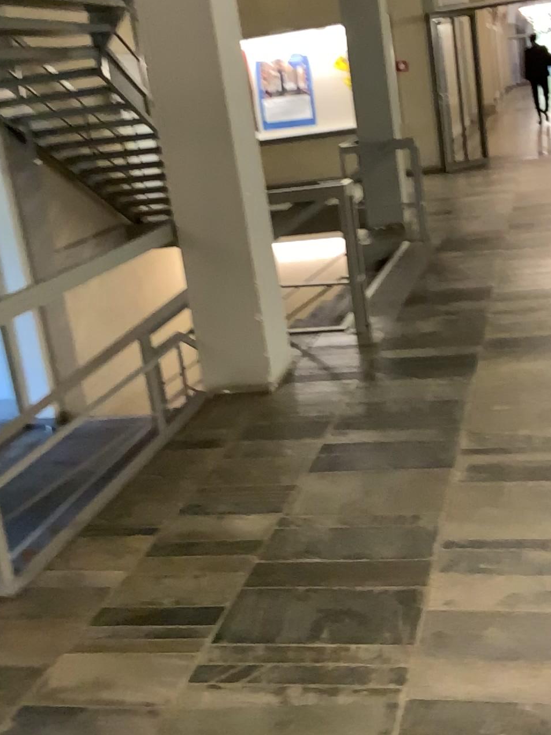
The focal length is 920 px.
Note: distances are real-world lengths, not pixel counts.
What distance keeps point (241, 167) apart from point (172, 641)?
2.47 metres

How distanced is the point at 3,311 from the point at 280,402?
5.21 ft

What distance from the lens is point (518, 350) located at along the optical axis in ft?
14.9

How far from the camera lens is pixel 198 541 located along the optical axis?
10.6 ft

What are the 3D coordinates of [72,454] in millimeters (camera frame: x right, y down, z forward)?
(-825, 350, 3850)

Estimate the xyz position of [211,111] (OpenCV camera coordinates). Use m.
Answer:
(-0.31, -1.20, 4.28)

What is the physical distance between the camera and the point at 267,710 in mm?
2314

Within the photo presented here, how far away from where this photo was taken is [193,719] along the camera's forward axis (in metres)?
2.33

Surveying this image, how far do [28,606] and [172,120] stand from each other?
7.61 feet

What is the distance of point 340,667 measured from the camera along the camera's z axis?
2.42 m

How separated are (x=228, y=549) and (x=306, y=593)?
437 mm

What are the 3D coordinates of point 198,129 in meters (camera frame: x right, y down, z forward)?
(-0.37, -1.12, 4.30)

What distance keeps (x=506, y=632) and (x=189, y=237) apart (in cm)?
268

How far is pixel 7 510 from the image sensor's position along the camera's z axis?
11.0 feet

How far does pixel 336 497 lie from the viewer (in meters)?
3.38

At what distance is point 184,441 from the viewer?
13.6 ft

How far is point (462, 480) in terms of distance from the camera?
3.33 meters
